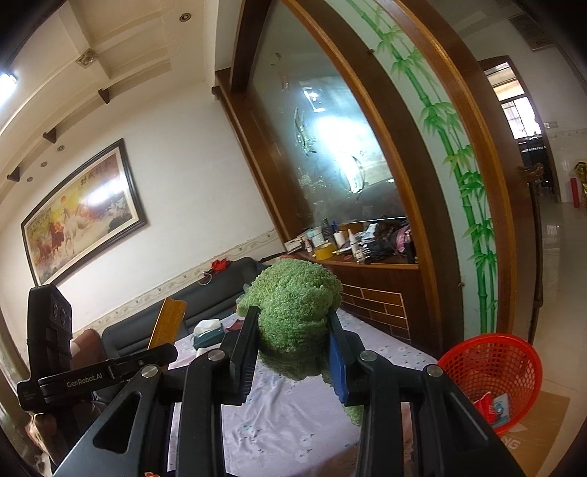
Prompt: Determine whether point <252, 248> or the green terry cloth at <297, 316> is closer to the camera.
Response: the green terry cloth at <297, 316>

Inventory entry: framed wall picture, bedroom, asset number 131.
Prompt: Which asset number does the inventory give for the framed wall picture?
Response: The inventory gives it asset number 131.

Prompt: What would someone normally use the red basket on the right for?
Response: It is normally used for holding or carrying loose items.

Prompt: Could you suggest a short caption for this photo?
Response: A robot gripper holds a bunched green cloth above a bed in a room with a framed picture on the wall.

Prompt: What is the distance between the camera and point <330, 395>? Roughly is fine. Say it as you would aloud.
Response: thirty-nine centimetres

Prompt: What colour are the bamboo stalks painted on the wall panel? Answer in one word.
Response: Green

